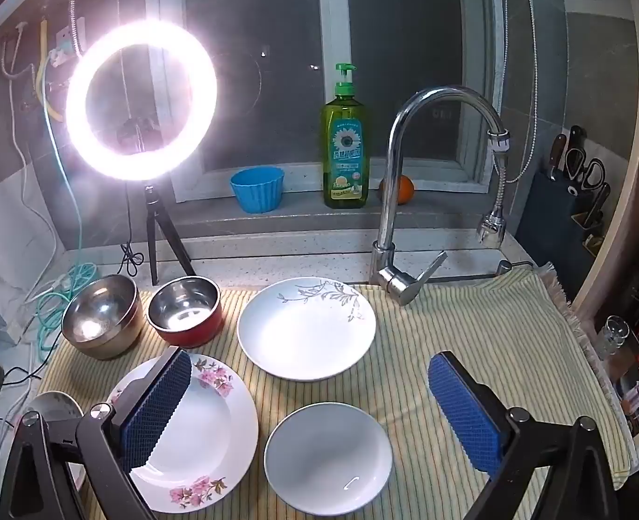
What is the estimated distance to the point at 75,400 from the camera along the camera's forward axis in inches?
10.33

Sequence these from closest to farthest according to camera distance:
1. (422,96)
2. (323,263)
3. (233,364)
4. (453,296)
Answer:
(422,96) → (233,364) → (453,296) → (323,263)

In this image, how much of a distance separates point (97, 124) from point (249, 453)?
52.3cm

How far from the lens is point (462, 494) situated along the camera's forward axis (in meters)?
0.192

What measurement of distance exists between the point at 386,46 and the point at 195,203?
55.2cm

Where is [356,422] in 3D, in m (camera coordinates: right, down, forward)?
(0.035, 0.147, 0.232)

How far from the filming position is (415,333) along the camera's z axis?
0.373 metres

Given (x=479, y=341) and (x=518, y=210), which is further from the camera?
(x=518, y=210)

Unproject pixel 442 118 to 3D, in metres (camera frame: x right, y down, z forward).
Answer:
(0.298, -0.343, 0.592)

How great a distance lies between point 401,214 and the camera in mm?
554

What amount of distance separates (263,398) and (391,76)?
628 millimetres

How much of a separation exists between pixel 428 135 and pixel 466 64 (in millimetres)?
216

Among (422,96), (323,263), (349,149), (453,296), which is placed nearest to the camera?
(422,96)

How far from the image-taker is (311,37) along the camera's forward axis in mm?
453

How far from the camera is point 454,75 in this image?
519mm

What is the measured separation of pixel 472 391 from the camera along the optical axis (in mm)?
73

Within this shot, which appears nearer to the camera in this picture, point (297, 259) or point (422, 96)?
point (422, 96)

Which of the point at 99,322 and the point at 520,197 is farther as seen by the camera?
the point at 520,197

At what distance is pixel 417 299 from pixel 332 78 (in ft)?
1.468

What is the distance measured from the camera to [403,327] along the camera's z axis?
1.251 ft

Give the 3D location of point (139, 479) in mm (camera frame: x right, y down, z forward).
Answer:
(-184, 224, 188)

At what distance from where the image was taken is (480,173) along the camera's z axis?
618 millimetres

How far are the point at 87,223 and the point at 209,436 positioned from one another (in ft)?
1.948
